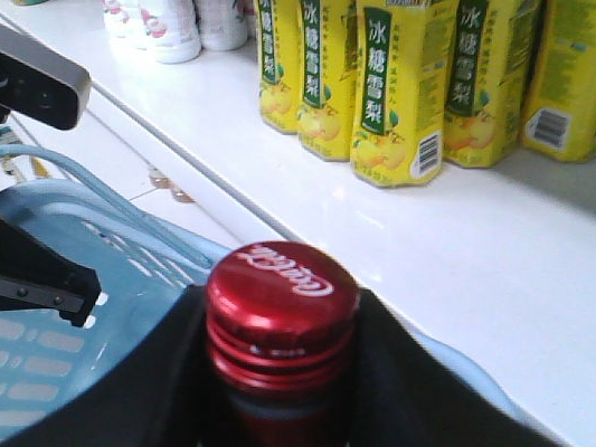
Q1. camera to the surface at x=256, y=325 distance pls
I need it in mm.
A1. The range from the camera to the surface at x=256, y=325 is 88 mm.

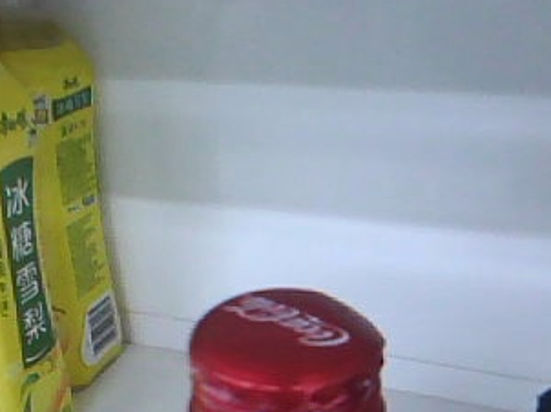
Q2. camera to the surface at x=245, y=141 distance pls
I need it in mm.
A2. The range from the camera to the surface at x=245, y=141 is 422 mm.

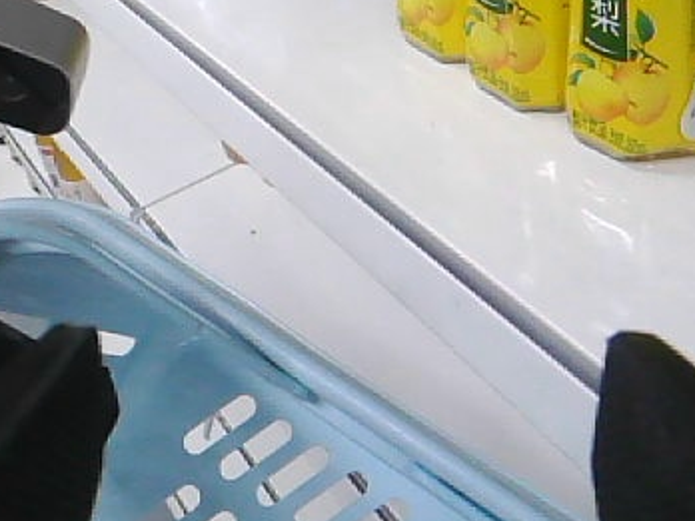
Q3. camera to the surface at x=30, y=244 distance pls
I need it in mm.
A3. The range from the camera to the surface at x=30, y=244 is 213 mm.

